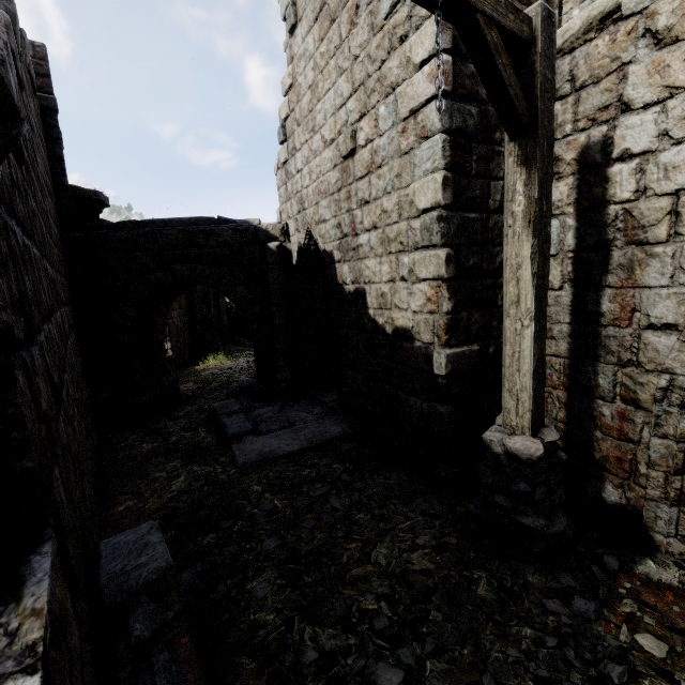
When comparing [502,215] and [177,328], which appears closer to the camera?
[502,215]

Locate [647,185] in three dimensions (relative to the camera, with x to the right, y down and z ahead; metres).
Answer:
(2.88, -1.48, 3.24)

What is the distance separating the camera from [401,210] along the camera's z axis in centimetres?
470

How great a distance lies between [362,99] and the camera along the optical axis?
513cm

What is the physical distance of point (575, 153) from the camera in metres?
3.73

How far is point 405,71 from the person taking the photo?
4164 mm

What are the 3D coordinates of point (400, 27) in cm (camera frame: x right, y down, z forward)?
(72, -389, 422)

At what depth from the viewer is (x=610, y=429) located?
381 centimetres

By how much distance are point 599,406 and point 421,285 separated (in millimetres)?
2480

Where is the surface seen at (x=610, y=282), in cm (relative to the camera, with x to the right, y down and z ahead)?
(283, -64, 361)

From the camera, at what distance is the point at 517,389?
10.7 feet

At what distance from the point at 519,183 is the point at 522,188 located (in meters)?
0.06

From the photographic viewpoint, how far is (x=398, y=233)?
4.83 metres

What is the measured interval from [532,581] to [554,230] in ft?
11.9

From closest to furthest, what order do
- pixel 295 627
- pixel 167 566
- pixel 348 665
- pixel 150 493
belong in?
1. pixel 167 566
2. pixel 348 665
3. pixel 295 627
4. pixel 150 493

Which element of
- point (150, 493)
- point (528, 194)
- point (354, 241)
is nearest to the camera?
point (528, 194)

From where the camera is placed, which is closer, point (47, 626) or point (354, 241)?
point (47, 626)

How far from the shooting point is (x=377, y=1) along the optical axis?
4.54 m

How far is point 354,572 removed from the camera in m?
3.18

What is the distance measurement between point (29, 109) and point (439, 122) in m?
5.69

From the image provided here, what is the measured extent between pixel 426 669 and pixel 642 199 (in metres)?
4.36

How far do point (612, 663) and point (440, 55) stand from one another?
414 centimetres
